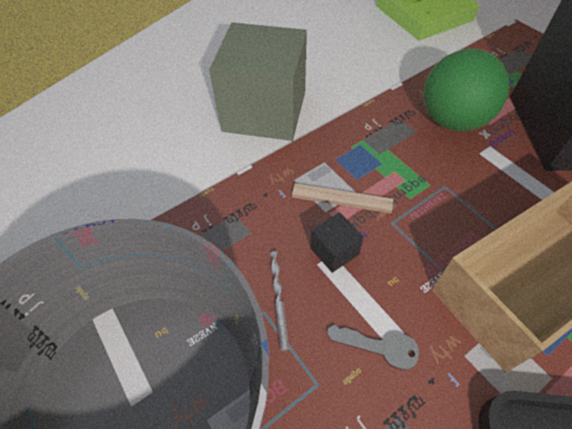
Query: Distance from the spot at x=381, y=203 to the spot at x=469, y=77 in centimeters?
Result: 10.0
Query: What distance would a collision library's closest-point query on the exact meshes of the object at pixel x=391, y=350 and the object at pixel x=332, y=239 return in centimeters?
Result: 3.3
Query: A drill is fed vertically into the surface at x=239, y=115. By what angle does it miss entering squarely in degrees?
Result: 90
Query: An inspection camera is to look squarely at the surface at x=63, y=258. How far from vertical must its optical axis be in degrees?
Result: 84
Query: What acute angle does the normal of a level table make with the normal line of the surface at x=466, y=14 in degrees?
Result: 89
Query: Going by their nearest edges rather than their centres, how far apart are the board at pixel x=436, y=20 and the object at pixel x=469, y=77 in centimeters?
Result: 8.1
